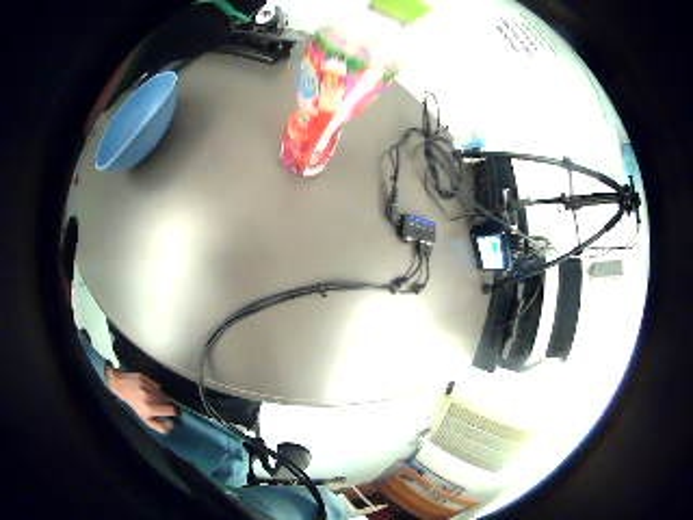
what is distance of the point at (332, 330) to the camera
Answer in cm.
About 22.0 cm
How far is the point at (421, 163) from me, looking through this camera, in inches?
About 12.8 in
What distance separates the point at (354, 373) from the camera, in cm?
About 22.7 cm
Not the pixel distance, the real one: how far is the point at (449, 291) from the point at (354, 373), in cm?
About 26.9 cm
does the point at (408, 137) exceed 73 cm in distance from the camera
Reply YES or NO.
NO
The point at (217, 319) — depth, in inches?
About 5.9 in
